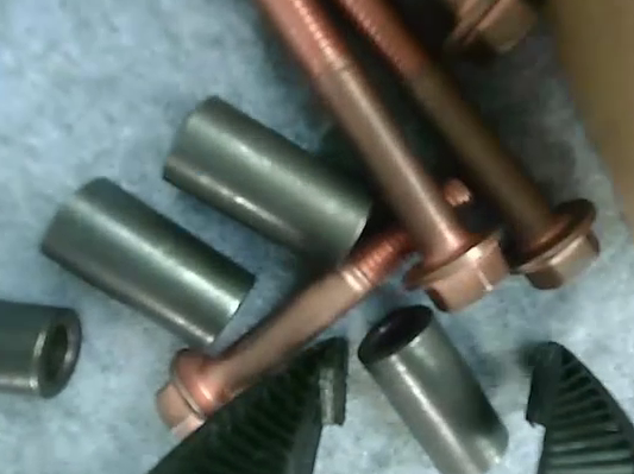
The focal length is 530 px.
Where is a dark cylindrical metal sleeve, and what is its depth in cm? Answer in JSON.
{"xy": [106, 234], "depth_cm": 9.3}
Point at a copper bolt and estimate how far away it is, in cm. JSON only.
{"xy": [459, 269], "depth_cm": 8.9}
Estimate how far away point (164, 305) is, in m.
0.10
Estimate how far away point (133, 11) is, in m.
0.10
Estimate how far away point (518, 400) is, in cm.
12.3
